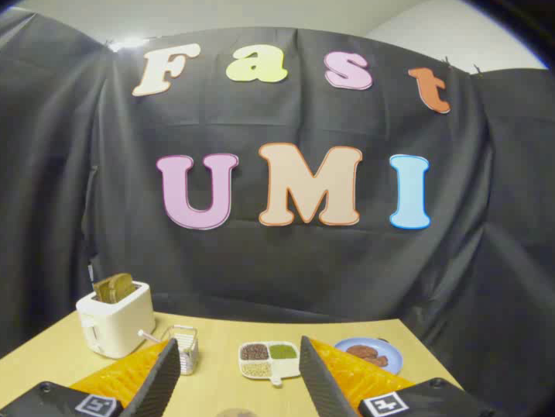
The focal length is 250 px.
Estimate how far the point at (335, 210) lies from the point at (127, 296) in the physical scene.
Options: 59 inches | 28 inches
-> 28 inches
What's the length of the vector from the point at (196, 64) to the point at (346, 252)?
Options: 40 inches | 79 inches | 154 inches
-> 40 inches
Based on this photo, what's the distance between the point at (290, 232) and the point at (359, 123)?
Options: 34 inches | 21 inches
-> 21 inches
